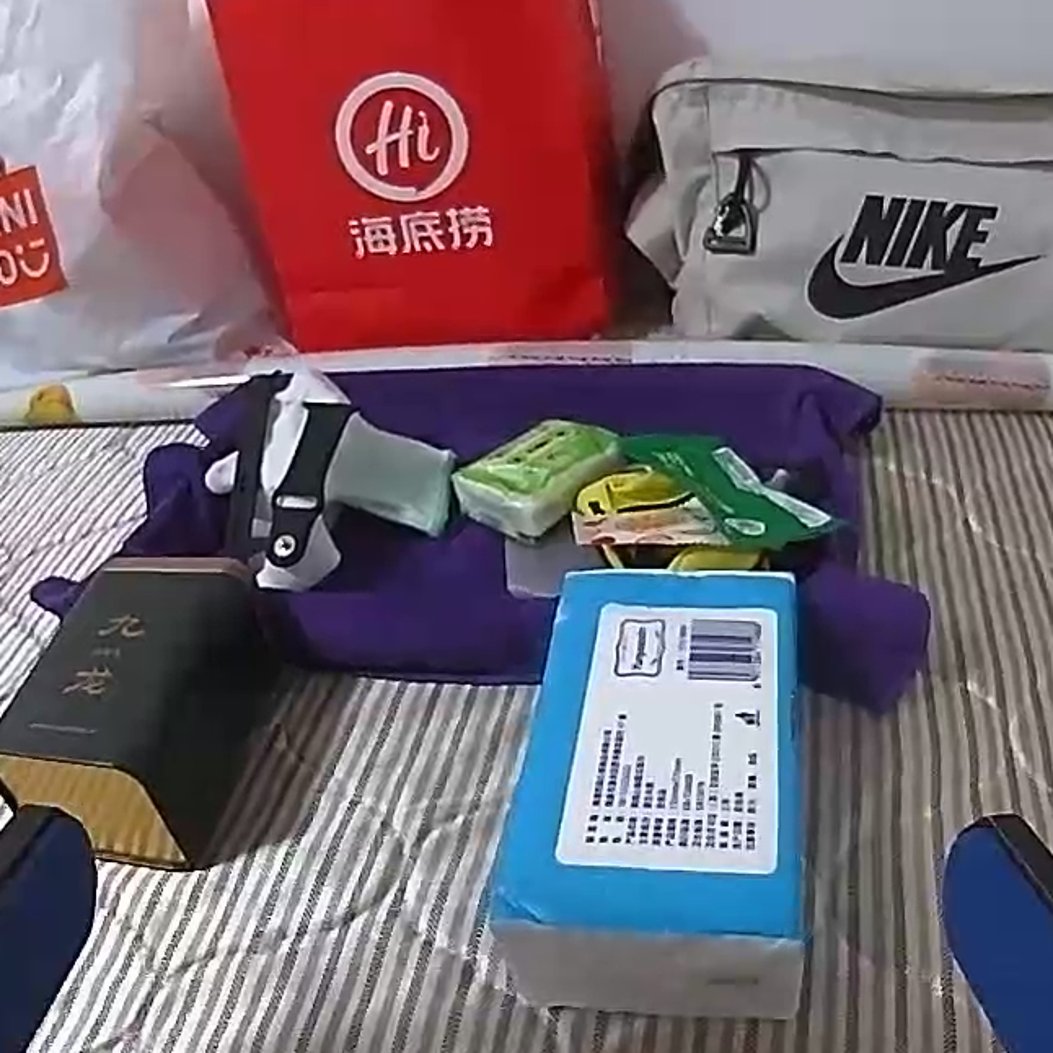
Would you mind estimating how wide the blue box at pixel 649,843 is, in mm? Answer in a sentence.

A gripper closing on the blue box at pixel 649,843 needs an opening of about 87 mm.

In this picture, how far from the camera is the blue box at pixel 649,843, in mm? Answer in a sentence.

The blue box at pixel 649,843 appears at a camera distance of 280 mm.

